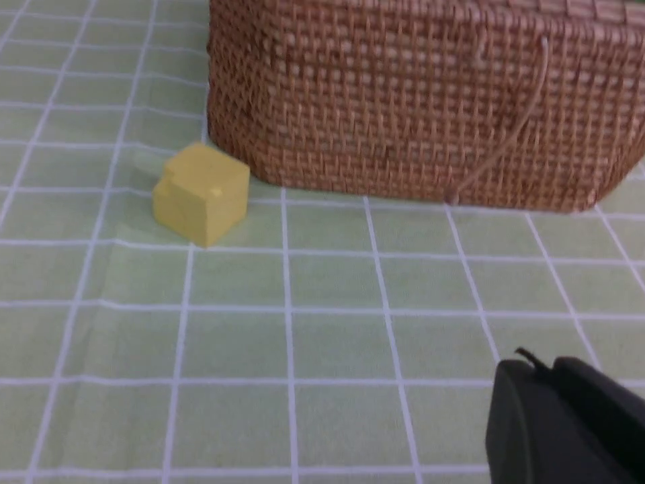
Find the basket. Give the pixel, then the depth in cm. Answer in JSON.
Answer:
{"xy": [443, 101], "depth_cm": 30.6}

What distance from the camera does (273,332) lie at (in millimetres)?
275

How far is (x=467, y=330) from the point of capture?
293mm

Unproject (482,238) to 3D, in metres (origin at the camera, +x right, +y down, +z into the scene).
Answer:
(0.089, -0.002, 0.342)

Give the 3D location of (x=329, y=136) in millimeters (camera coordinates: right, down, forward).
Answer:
(4, -56, 322)

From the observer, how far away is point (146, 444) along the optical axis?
22.9cm

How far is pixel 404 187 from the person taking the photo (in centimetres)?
34.8

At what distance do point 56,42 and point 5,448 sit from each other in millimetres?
312

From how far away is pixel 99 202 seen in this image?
0.319 meters

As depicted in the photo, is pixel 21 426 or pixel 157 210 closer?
pixel 21 426

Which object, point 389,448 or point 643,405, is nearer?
point 643,405

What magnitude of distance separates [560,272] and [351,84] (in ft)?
0.495

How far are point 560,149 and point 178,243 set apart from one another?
8.18 inches

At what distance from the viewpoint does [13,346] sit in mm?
250

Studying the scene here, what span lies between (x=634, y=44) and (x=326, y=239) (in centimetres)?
17.3

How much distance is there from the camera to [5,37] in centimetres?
42.6

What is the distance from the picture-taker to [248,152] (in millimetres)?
343
